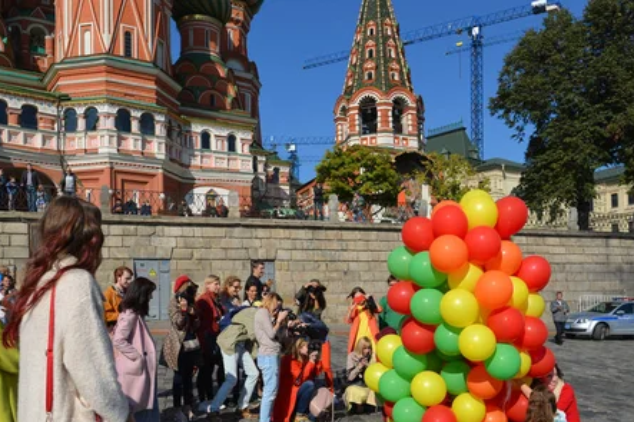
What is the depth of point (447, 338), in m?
6.100
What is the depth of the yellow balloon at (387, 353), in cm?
696.1
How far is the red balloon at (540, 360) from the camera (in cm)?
632.4
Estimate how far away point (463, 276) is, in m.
6.168
